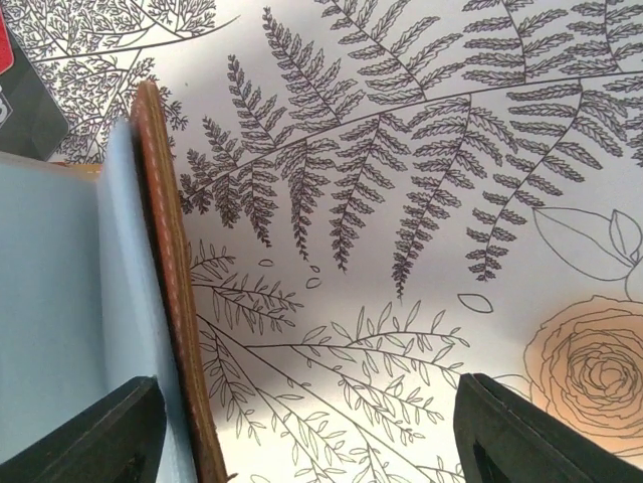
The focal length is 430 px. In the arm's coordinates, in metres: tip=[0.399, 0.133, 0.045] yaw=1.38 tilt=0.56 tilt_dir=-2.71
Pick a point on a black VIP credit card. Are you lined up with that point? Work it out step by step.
Black VIP credit card: pixel (6, 120)
Going straight down, the gripper lands at: (355, 360)
Error right in the image ≈ -0.145 m
Error up in the image ≈ 0.087 m
Image right, in the arm's axes = (cos(yaw), sin(yaw)) = (cos(1.38), sin(1.38)) = (0.190, 0.982)
Image up, in the arm's axes = (-sin(yaw), cos(yaw)) = (-0.982, 0.190)
Move = error right * image right + error up * image up = -0.145 * (0.190, 0.982) + 0.087 * (-0.982, 0.190) = (-0.113, -0.126) m
Target = tip + move = (0.399, 0.133) + (-0.113, -0.126) = (0.286, 0.007) m
Length of the move = sqrt((-0.113)^2 + (-0.126)^2) = 0.169 m
Lined up (within 0.02 m)? 0.169 >= 0.02, so no
